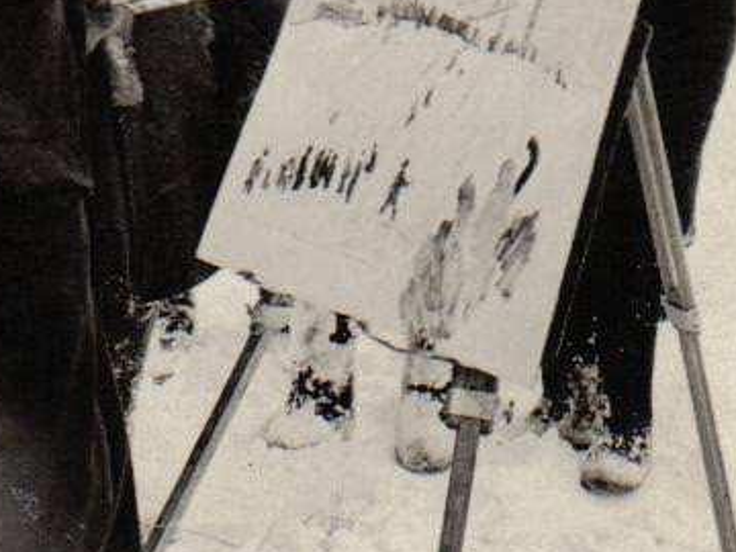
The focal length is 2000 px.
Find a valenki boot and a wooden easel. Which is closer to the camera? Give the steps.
Valenki boot: pixel (317, 381), depth ≈ 365.7 cm
Wooden easel: pixel (640, 129), depth ≈ 293.5 cm
Compare the depths: 293.5 < 365.7
Answer: wooden easel
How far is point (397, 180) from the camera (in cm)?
279.6
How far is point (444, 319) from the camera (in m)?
2.728
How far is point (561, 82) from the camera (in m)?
2.703
